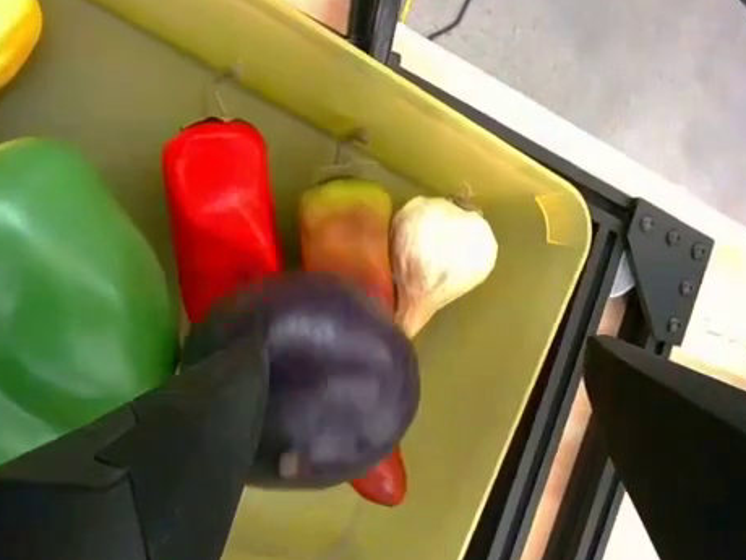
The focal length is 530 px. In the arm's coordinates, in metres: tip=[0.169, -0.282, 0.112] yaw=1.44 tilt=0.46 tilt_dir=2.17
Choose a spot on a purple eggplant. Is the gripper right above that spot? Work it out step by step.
Purple eggplant: pixel (321, 383)
Going straight down, the gripper lands at: (380, 334)
Gap right in the picture ≈ -0.017 m
Gap up in the picture ≈ -0.011 m
Picture right, in the arm's axes = (cos(yaw), sin(yaw)) = (cos(1.44), sin(1.44)) = (0.130, 0.991)
Picture up, in the arm's axes = (-sin(yaw), cos(yaw)) = (-0.991, 0.130)
Move = gap right * picture right + gap up * picture up = -0.017 * (0.130, 0.991) + (-0.011) * (-0.991, 0.130) = (0.009, -0.018) m
Target = tip + move = (0.169, -0.282) + (0.009, -0.018) = (0.178, -0.300) m
Length of the move = sqrt(0.009^2 + (-0.018)^2) = 0.02012 m
Lined up (within 0.02 m)? 0.02012 >= 0.02, so no
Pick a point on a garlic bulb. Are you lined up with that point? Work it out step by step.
Garlic bulb: pixel (441, 254)
Going straight down, the gripper lands at: (380, 334)
Gap right in the picture ≈ 0.041 m
Gap up in the picture ≈ 0.020 m
Picture right, in the arm's axes = (cos(yaw), sin(yaw)) = (cos(1.44), sin(1.44)) = (0.130, 0.991)
Picture up, in the arm's axes = (-sin(yaw), cos(yaw)) = (-0.991, 0.130)
Move = gap right * picture right + gap up * picture up = 0.041 * (0.130, 0.991) + 0.020 * (-0.991, 0.130) = (-0.014, 0.043) m
Target = tip + move = (0.169, -0.282) + (-0.014, 0.043) = (0.155, -0.239) m
Length of the move = sqrt((-0.014)^2 + 0.043^2) = 0.045 m
Lined up (within 0.02 m)? 0.045 >= 0.02, so no
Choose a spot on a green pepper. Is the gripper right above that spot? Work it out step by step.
Green pepper: pixel (4, 292)
Going straight down, the gripper lands at: (380, 334)
Gap right in the picture ≈ -0.089 m
Gap up in the picture ≈ 0.014 m
Picture right, in the arm's axes = (cos(yaw), sin(yaw)) = (cos(1.44), sin(1.44)) = (0.130, 0.991)
Picture up, in the arm's axes = (-sin(yaw), cos(yaw)) = (-0.991, 0.130)
Move = gap right * picture right + gap up * picture up = -0.089 * (0.130, 0.991) + 0.014 * (-0.991, 0.130) = (-0.025, -0.086) m
Target = tip + move = (0.169, -0.282) + (-0.025, -0.086) = (0.144, -0.368) m
Length of the move = sqrt((-0.025)^2 + (-0.086)^2) = 0.090 m
Lined up (within 0.02 m)? 0.090 >= 0.02, so no
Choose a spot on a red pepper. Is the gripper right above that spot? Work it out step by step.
Red pepper: pixel (219, 195)
Going straight down, the gripper lands at: (380, 334)
Gap right in the picture ≈ -0.040 m
Gap up in the picture ≈ 0.040 m
Picture right, in the arm's axes = (cos(yaw), sin(yaw)) = (cos(1.44), sin(1.44)) = (0.130, 0.991)
Picture up, in the arm's axes = (-sin(yaw), cos(yaw)) = (-0.991, 0.130)
Move = gap right * picture right + gap up * picture up = -0.040 * (0.130, 0.991) + 0.040 * (-0.991, 0.130) = (-0.045, -0.034) m
Target = tip + move = (0.169, -0.282) + (-0.045, -0.034) = (0.124, -0.316) m
Length of the move = sqrt((-0.045)^2 + (-0.034)^2) = 0.056 m
Lined up (within 0.02 m)? 0.056 >= 0.02, so no
